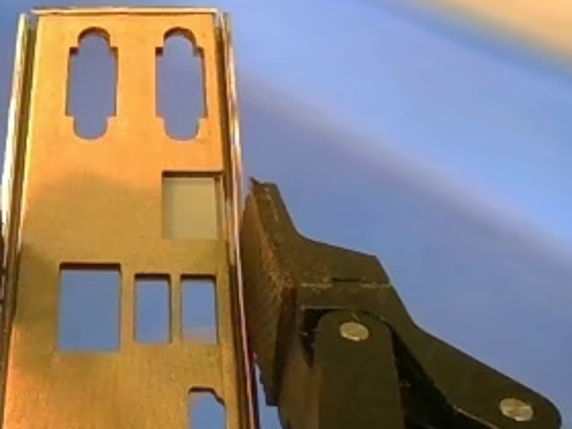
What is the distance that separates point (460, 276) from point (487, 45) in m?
0.08

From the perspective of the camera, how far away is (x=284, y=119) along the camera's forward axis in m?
0.38

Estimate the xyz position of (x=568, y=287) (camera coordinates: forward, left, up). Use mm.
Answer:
(343, -96, -25)

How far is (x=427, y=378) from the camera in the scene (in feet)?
0.39

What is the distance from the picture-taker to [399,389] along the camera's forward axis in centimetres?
11.2

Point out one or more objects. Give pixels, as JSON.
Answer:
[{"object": "plate", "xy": [125, 317]}]

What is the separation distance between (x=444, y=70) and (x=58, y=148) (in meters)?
0.21

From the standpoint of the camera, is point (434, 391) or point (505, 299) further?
point (505, 299)

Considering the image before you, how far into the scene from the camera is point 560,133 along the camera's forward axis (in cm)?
34.5

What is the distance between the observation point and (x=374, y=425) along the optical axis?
106 millimetres

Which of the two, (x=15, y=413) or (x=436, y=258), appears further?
(x=436, y=258)

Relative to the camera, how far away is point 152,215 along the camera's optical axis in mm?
163

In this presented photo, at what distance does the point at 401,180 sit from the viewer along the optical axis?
0.36m

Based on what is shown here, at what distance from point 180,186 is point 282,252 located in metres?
0.04

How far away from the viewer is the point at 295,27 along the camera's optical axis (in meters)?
0.37

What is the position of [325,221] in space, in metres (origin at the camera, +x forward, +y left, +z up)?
(0.352, -0.013, -0.003)

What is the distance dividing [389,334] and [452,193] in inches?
9.72
